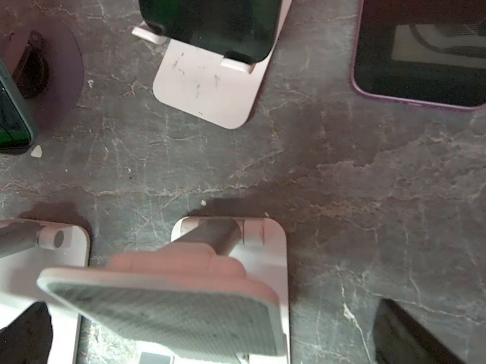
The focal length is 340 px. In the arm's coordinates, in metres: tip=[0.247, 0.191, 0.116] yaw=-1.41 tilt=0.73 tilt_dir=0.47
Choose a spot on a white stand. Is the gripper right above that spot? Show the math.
White stand: at (205, 84)
Where the gripper would land: (209, 325)
Gap right in the picture ≈ -0.028 m
Gap up in the picture ≈ 0.103 m
Picture right, in the arm's axes = (cos(yaw), sin(yaw)) = (cos(-1.41), sin(-1.41)) = (0.160, -0.987)
Picture up, in the arm's axes = (-sin(yaw), cos(yaw)) = (0.987, 0.160)
Move = gap right · picture right + gap up · picture up = -0.028 · (0.160, -0.987) + 0.103 · (0.987, 0.160) = (0.097, 0.044) m
Goal = tip + move = (0.247, 0.191) + (0.097, 0.044) = (0.344, 0.235) m
Distance to move = √(0.097² + 0.044²) = 0.107 m
Lined up (within 0.02 m)? 0.107 ≥ 0.02, so no
